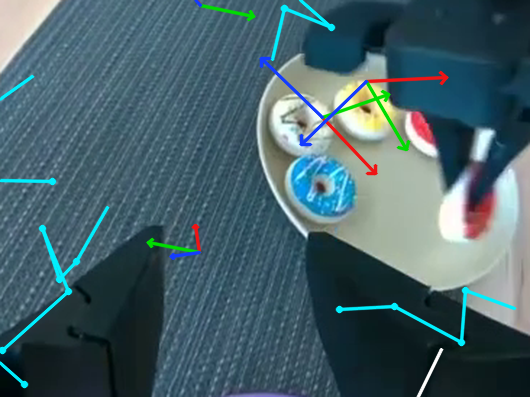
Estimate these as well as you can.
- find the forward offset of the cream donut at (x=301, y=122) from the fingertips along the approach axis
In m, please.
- 0.237 m ahead.
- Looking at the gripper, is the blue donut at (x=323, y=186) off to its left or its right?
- Right, no doubt.
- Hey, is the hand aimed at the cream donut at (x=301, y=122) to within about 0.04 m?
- Nope
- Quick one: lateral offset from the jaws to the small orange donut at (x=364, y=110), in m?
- Best guess: 0.120 m to the right.
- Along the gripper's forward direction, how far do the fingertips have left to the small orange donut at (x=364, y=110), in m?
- 0.269 m forward.
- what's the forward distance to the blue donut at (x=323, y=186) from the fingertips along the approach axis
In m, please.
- Approx. 0.201 m.
